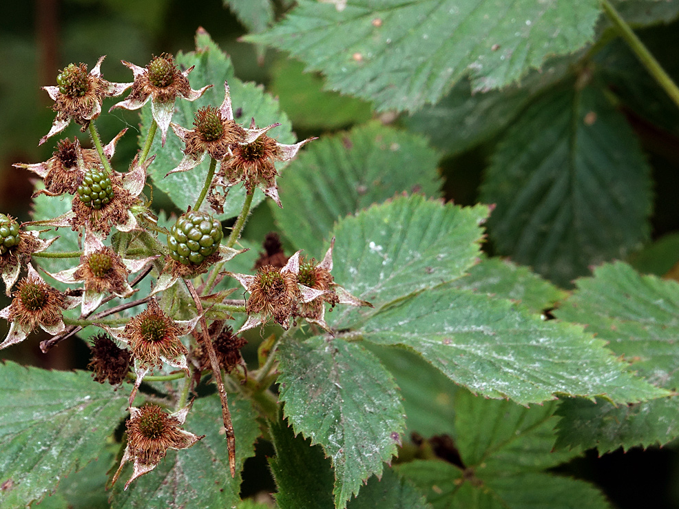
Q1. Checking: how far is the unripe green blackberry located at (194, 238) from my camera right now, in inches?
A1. 7.4 inches, roughly.

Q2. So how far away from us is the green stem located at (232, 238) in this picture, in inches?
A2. I'd say 8.2 inches.

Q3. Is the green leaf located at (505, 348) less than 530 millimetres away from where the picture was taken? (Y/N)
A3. Y

